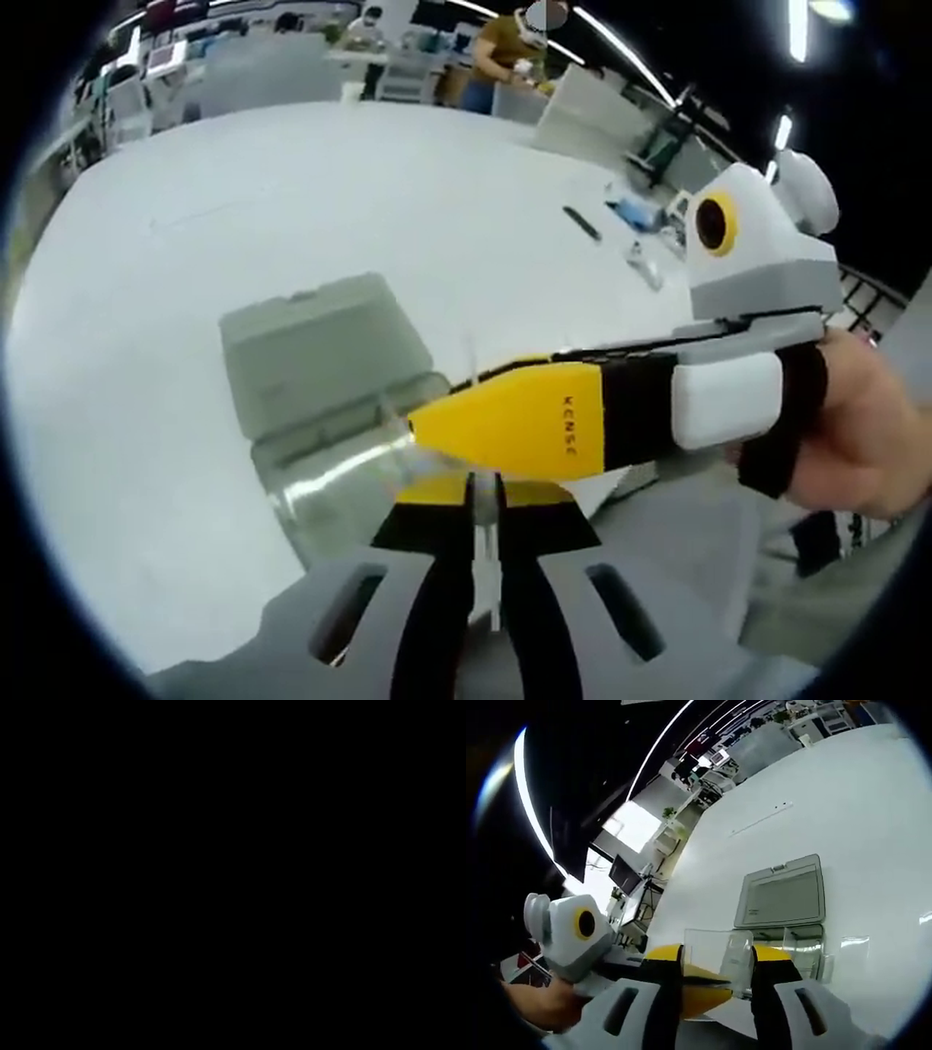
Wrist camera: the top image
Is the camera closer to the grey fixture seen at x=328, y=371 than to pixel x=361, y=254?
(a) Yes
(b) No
(a) Yes
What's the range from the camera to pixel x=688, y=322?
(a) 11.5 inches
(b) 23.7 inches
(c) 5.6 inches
(b) 23.7 inches
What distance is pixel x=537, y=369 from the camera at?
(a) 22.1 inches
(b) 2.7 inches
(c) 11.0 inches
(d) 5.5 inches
(b) 2.7 inches
